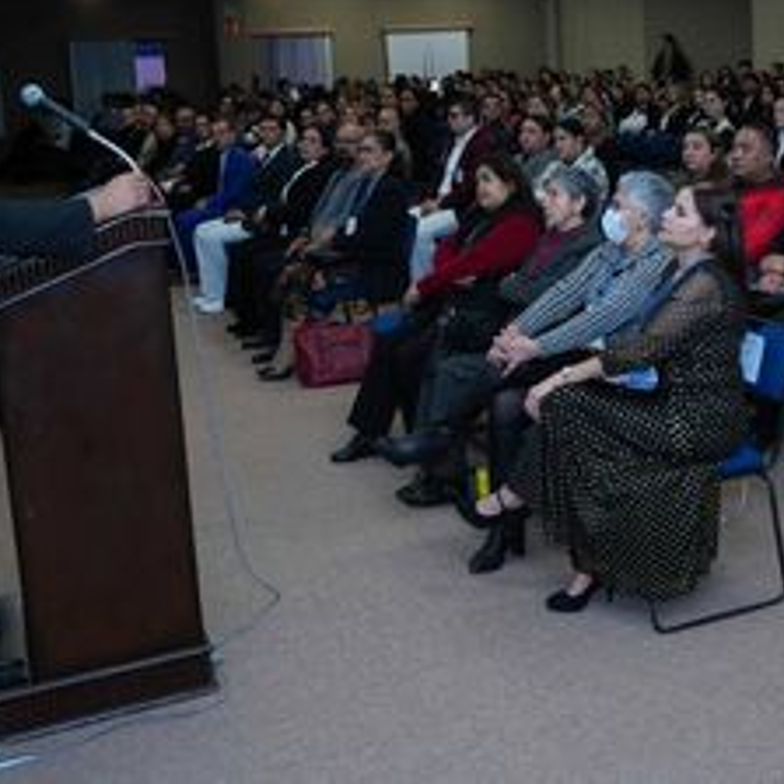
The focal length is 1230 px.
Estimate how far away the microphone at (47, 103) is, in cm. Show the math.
Edges: (23, 85), (142, 174)
Real size across the view: about 33.7 cm
Size in pixels = sqrt((142 - 23)^2 + (174 - 85)^2) = 149 px
Depth = focal length * real size / size in pixels = 1230 * 33.7 / 149 = 278.2 cm
